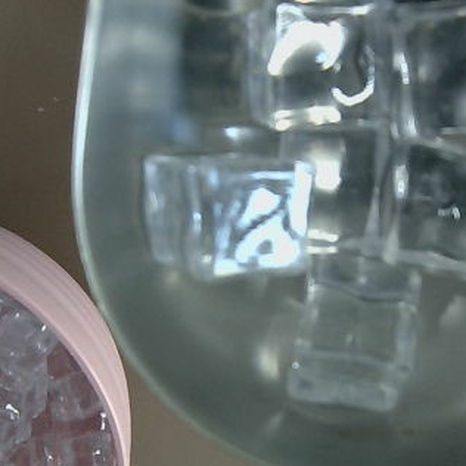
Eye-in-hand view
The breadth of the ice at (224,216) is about 2.5 centimetres.
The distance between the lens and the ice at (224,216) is 10.4 centimetres.
